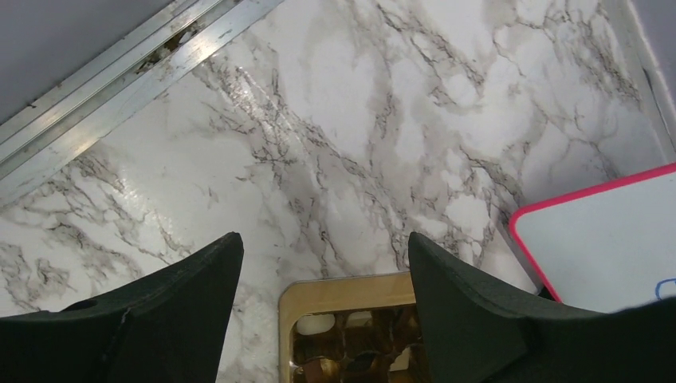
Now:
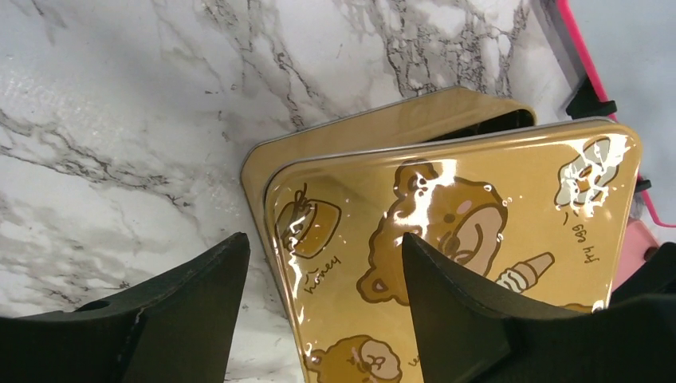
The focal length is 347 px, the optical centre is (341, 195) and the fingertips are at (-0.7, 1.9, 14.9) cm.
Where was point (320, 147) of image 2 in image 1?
[335, 292]
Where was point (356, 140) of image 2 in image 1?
[361, 293]
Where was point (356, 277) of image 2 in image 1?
out of view
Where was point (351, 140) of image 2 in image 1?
[358, 292]
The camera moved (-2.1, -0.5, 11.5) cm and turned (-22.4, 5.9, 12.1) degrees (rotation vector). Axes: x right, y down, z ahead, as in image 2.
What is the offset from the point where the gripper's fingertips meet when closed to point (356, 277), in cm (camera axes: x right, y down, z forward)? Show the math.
Match in image 1: out of view, so can't triangulate
Estimated depth ≈ 17.1 cm
Right of the camera = (x - centre x) · depth / focal length = (356 - 341) · 17.1 / 347 = 0.7 cm
Down from the camera = (y - centre y) · depth / focal length = (277 - 195) · 17.1 / 347 = 4.0 cm
From the fingertips = (right, down, depth) - fingertips = (0.7, 4.0, 17.1) - (-0.7, 1.9, 14.9) = (1.4, 2.1, 2.2) cm
Is that point where the fingertips would close? no
